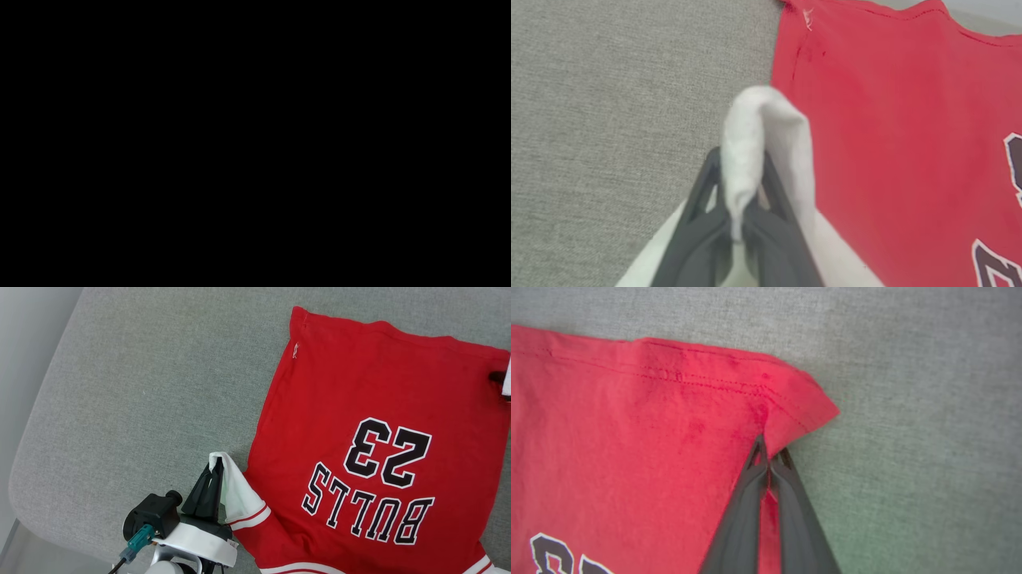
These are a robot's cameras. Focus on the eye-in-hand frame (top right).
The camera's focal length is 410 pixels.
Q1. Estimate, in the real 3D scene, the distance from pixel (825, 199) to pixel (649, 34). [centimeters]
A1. 15.3cm.

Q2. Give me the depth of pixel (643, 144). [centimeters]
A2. 19.3cm.

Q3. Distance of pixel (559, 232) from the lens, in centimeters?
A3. 15.6cm.

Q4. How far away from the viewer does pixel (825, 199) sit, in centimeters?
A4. 18.9cm.

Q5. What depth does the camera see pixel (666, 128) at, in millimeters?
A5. 202mm.

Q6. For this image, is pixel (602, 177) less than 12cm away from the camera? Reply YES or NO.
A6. NO.

